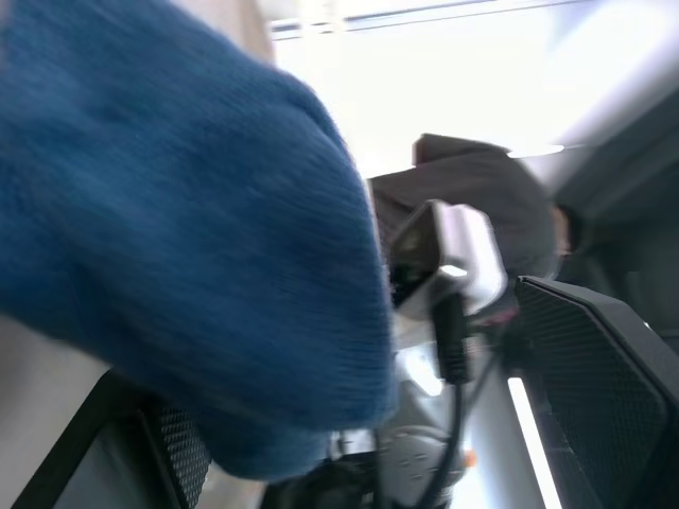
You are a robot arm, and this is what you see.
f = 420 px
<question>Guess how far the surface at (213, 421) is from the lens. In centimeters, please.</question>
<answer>7.1 cm</answer>
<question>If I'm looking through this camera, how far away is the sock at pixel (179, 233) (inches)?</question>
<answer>2.3 in</answer>
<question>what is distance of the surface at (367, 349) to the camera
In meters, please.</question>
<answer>0.061 m</answer>
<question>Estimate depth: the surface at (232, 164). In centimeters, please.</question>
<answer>6.1 cm</answer>
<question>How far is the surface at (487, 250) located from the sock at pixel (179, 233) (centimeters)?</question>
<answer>15.4 cm</answer>
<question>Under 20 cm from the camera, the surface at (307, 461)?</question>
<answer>yep</answer>
